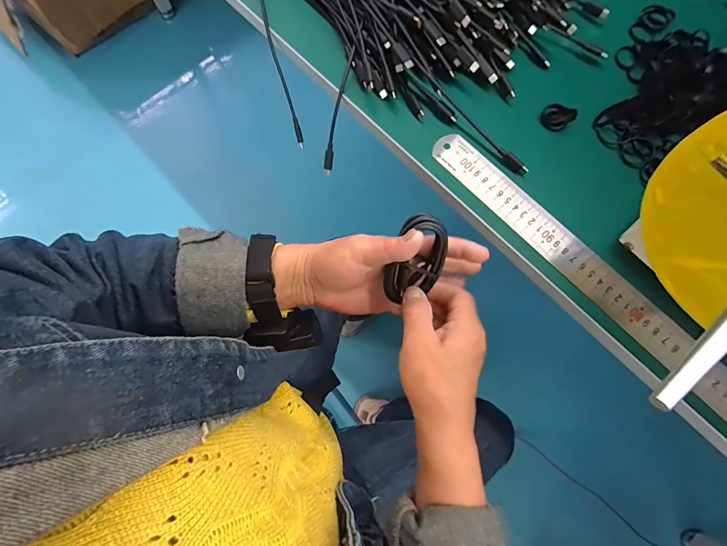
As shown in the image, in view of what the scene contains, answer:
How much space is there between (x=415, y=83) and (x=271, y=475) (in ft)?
1.225

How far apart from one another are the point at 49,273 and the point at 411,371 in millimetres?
245

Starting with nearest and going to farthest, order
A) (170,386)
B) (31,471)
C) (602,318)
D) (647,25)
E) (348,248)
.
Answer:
(31,471) < (170,386) < (348,248) < (602,318) < (647,25)

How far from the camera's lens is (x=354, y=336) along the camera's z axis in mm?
1057

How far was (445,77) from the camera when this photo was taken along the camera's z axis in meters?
0.397

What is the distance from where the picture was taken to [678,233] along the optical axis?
237mm

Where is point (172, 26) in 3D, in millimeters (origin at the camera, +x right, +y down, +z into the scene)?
(-765, -985, 1508)

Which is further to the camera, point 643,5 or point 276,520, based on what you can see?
point 643,5

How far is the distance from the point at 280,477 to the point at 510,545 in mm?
1278

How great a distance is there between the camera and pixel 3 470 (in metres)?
0.116

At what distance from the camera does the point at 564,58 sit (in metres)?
0.411

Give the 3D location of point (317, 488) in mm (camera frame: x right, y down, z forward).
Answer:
(-29, 134, 235)

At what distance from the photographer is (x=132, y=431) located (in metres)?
0.147

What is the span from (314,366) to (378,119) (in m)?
0.323

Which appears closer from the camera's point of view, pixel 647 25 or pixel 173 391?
pixel 173 391

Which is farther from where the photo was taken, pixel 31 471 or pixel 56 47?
pixel 56 47

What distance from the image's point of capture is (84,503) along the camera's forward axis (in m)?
0.128

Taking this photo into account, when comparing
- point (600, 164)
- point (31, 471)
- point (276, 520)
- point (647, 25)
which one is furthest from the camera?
point (647, 25)

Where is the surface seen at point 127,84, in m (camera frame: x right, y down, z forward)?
(-0.964, -0.769, 1.535)

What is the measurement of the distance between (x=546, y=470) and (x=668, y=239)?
1248 mm

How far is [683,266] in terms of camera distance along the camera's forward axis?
0.808 ft

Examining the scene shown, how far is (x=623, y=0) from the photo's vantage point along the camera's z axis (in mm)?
432

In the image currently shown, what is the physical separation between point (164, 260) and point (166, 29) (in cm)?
167.6
